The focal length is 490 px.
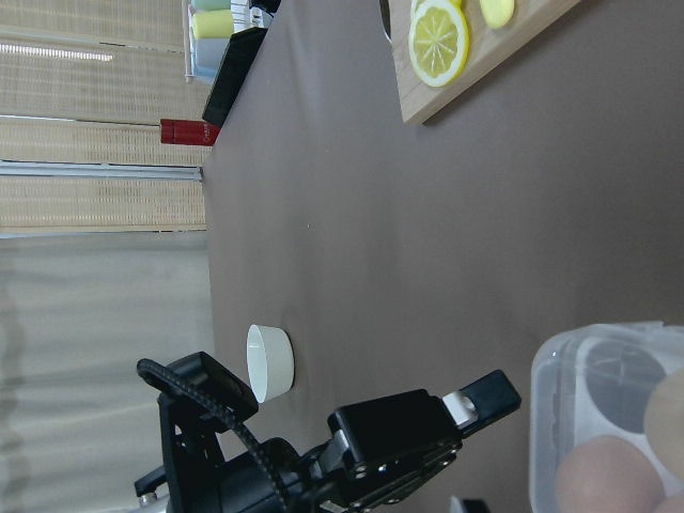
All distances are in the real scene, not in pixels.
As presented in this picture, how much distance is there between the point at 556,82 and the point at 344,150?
288mm

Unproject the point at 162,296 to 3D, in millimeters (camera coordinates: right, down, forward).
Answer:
(-708, 164, 1942)

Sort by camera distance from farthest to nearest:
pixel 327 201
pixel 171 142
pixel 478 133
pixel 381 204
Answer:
pixel 171 142 → pixel 327 201 → pixel 381 204 → pixel 478 133

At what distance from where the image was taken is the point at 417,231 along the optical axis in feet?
1.378

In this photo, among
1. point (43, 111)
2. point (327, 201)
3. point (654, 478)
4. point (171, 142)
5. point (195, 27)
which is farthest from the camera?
point (43, 111)

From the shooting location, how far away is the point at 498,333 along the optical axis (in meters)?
0.335

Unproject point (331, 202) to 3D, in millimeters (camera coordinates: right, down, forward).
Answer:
(-14, -62, 585)

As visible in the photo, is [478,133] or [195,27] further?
[195,27]

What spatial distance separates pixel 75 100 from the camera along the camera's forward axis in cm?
186.3

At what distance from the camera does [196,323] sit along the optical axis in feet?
6.499

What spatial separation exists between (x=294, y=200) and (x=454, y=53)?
0.408 m

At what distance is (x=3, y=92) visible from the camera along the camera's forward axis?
177.5 cm

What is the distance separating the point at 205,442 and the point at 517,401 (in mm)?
173

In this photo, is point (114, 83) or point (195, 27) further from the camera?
point (114, 83)

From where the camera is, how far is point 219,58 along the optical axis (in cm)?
112.2

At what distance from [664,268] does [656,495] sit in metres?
0.101

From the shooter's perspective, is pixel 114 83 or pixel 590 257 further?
pixel 114 83

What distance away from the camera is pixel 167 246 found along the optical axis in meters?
1.972

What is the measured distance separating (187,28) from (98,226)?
0.993 m

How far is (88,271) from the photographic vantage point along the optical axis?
6.040 feet

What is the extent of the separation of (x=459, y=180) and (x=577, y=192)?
10.5 cm

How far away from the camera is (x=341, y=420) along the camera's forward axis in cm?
23.0

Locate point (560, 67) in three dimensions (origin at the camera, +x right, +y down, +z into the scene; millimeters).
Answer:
(123, -106, 280)
